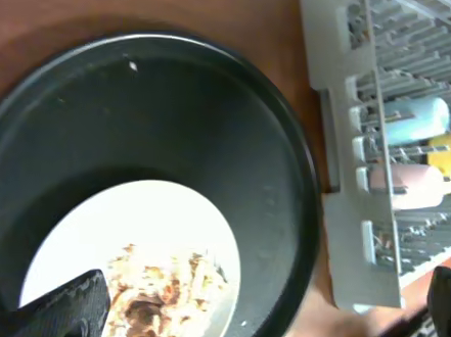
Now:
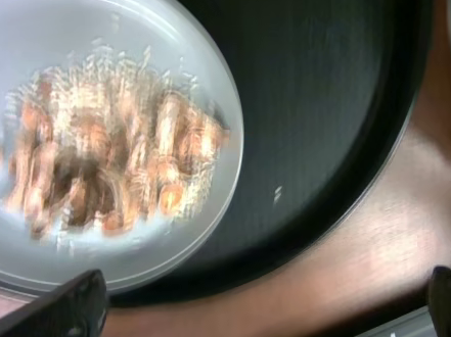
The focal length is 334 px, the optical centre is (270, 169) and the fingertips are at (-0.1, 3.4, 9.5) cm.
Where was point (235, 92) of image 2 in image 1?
[237, 252]
